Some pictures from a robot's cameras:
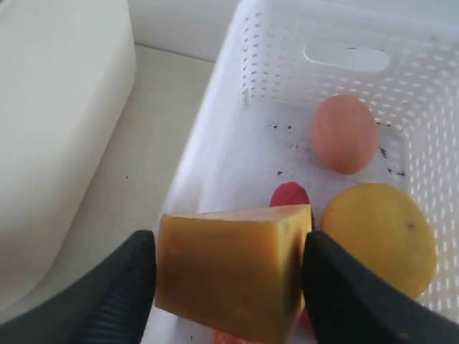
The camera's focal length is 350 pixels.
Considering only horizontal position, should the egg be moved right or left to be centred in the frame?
left
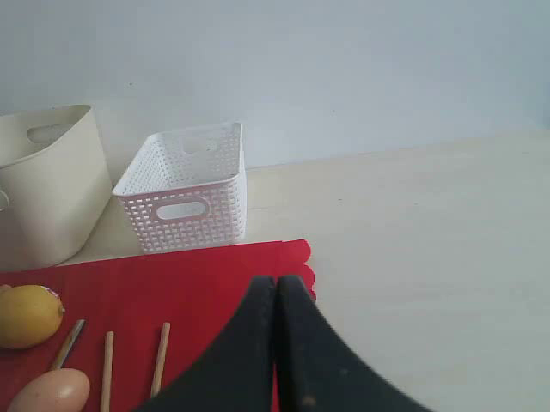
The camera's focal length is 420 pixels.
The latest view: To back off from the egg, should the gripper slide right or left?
right
